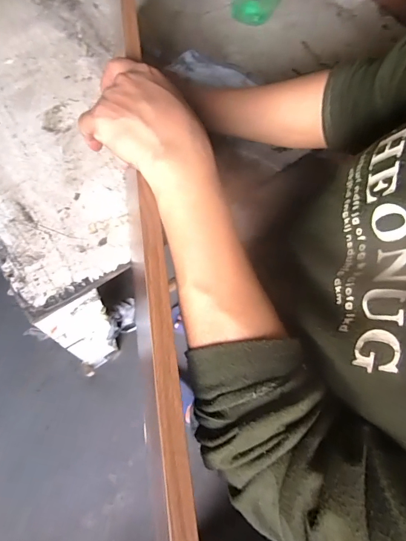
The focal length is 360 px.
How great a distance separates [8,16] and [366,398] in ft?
2.744

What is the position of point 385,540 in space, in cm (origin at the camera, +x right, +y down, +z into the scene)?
(7.4, 11.5, 17.9)

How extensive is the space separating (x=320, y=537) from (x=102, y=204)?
0.452m

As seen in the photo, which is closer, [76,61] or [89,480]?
[76,61]

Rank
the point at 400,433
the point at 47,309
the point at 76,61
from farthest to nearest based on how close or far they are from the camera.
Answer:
the point at 76,61 → the point at 47,309 → the point at 400,433

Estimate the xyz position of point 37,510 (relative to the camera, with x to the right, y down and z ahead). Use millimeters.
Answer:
(-516, 728, 1072)

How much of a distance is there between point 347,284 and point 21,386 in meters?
1.199

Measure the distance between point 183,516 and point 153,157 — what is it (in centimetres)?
21.3

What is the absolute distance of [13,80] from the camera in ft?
1.856

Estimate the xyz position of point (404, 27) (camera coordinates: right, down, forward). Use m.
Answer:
(0.395, -0.497, 0.774)

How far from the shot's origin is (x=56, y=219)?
500 millimetres

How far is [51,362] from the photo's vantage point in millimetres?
1183

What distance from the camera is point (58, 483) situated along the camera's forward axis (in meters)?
1.101

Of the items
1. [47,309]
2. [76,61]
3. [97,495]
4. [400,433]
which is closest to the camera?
[400,433]

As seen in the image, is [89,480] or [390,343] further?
[89,480]

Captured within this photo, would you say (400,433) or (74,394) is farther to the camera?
(74,394)

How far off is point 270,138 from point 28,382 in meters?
1.116

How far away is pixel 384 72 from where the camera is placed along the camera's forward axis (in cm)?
30.9

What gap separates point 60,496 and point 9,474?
174 mm

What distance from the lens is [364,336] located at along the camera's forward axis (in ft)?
0.716

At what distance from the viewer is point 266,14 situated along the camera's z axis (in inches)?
27.97

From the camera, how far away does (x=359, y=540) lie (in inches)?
7.00

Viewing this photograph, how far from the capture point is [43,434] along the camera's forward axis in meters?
1.121
